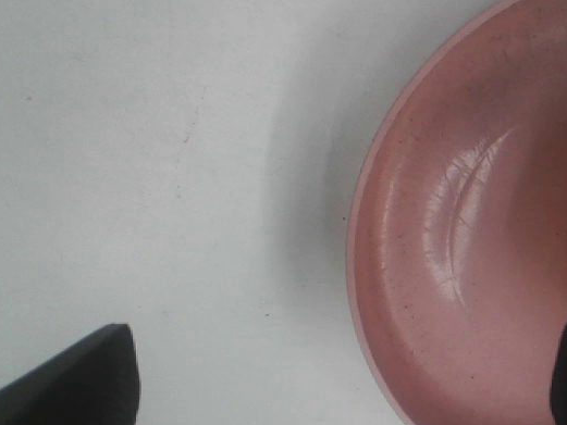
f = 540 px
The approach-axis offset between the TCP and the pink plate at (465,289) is 100 millimeters.
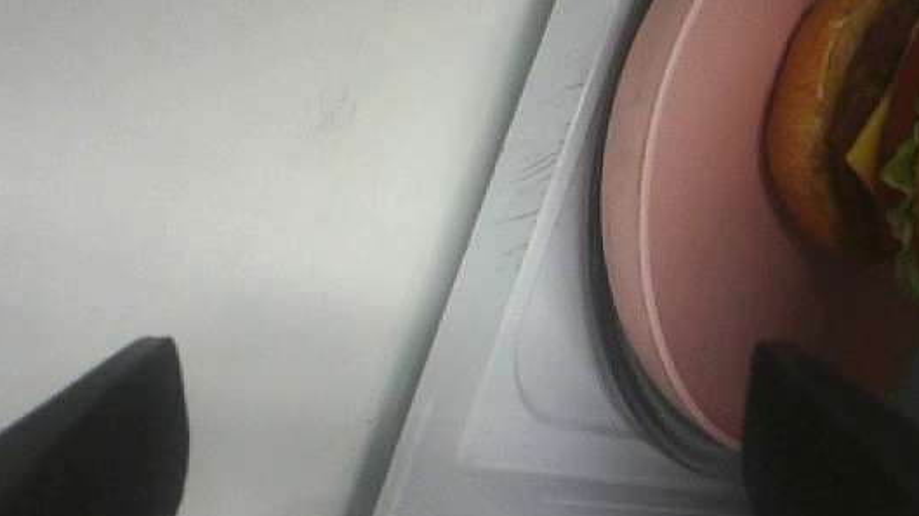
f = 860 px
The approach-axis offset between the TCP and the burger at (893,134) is 158 millimeters.
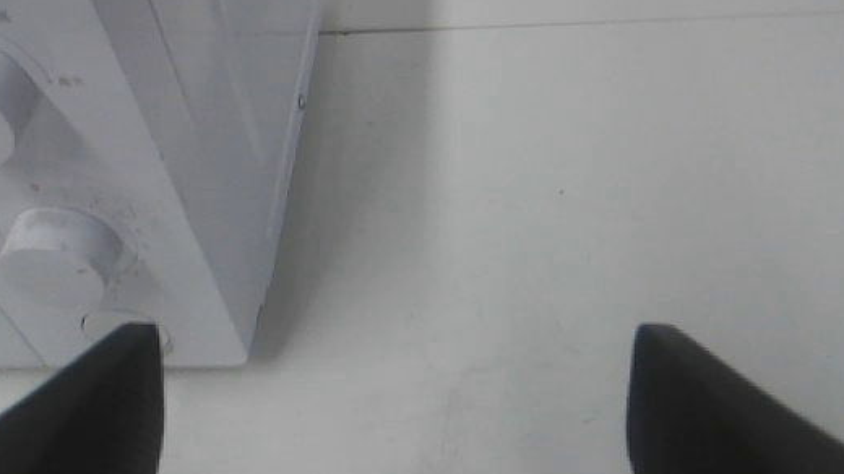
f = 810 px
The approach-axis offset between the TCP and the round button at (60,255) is 148 millimeters.
